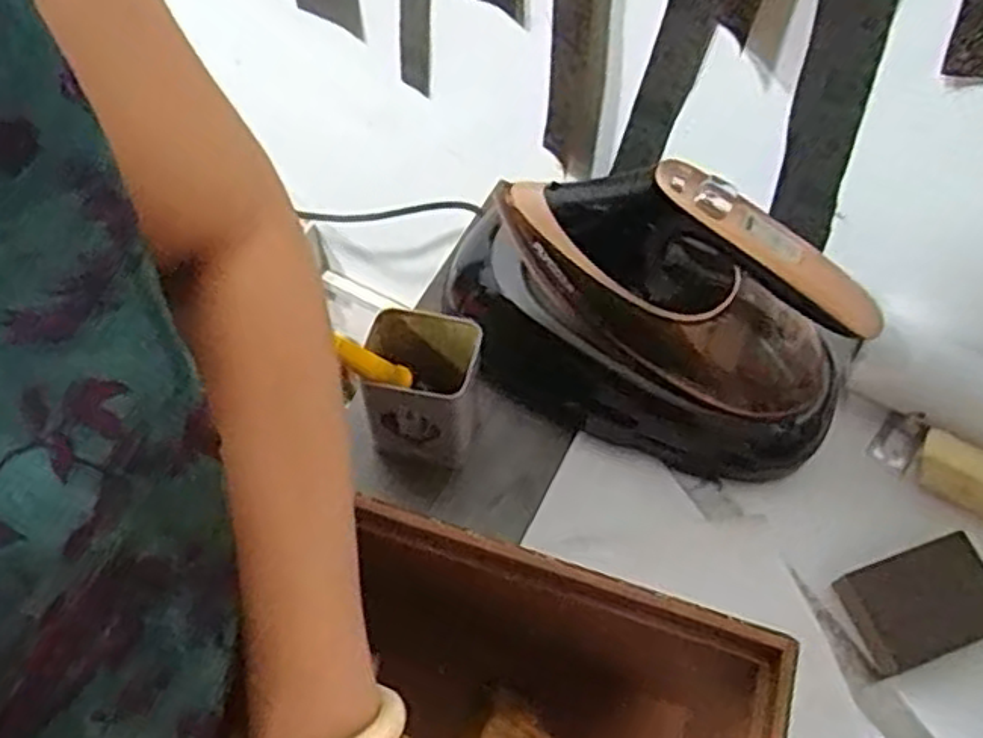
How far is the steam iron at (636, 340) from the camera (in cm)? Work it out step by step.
Edges: (472, 224), (836, 413)
Actual size parallel to the image plane ~ 28.3 cm
Size in pixels = sqrt((836 - 472)**2 + (413 - 224)**2) = 410 px
Focal length ~ 860 px
Depth = focal length * actual size / size in pixels = 860 * 28.3 / 410 = 59.4 cm
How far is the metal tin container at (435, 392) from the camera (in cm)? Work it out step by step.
Edges: (422, 311), (422, 462)
Actual size parallel to the image plane ~ 10.7 cm
Size in pixels = 462 - 311 = 151 px
Depth = focal length * actual size / size in pixels = 860 * 10.7 / 151 = 60.9 cm
